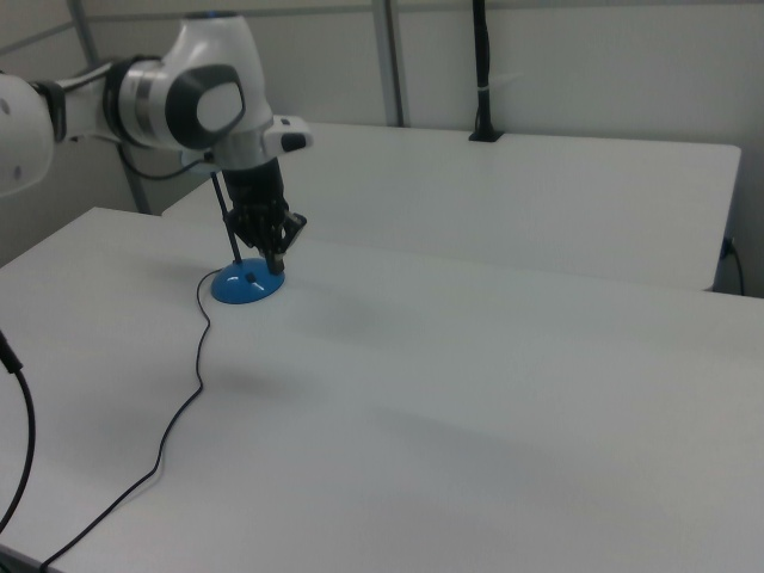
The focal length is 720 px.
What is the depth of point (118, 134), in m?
0.845
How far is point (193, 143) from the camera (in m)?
0.818
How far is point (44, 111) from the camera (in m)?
0.646
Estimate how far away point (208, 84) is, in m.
0.803
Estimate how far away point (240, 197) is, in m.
0.949
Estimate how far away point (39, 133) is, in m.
0.635
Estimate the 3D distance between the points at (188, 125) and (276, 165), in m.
0.174
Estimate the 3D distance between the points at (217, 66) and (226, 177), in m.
0.159
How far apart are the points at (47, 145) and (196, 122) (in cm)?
18.8
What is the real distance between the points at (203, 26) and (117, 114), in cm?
13.9
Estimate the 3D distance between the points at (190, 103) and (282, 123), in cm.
16.7
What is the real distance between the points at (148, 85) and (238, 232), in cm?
27.5
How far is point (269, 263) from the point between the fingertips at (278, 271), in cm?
2.4
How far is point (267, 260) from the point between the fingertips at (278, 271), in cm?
2.8
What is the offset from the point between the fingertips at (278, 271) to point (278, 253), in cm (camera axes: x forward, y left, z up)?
-3.0, -0.4, 2.5
